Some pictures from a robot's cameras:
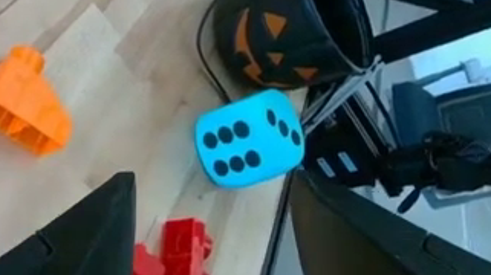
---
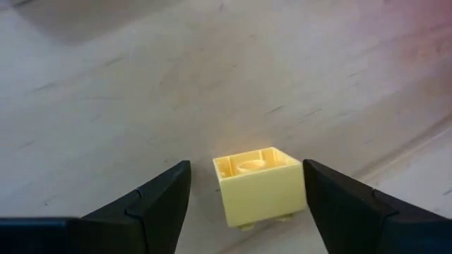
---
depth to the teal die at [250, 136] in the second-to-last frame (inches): 18
